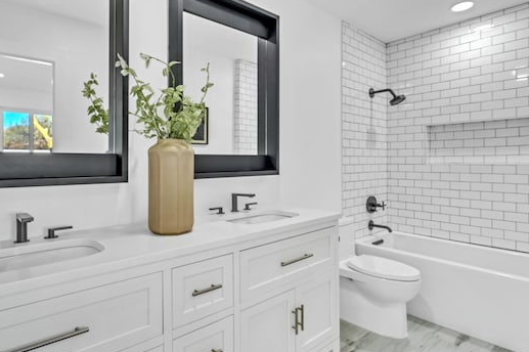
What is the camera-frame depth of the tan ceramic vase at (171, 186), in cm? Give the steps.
Edges: (171, 138), (171, 235)
True size across the line of sight: about 40.7 cm
Size in pixels = 235 - 138 = 97 px
Focal length: about 320 px
Depth = focal length * true size / size in pixels = 320 * 40.7 / 97 = 134.3 cm
